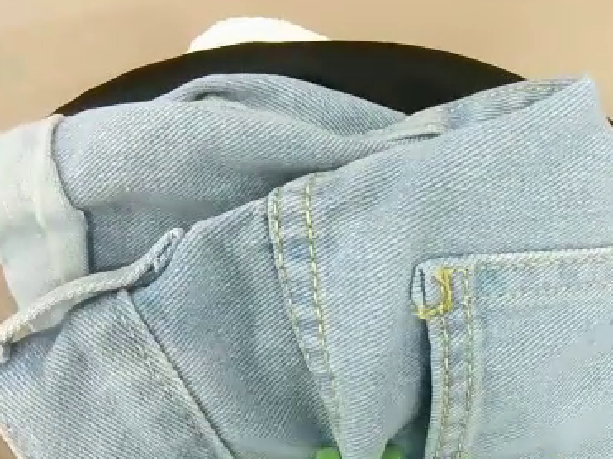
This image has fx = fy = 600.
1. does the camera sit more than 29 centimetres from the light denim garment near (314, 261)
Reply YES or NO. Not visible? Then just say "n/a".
NO
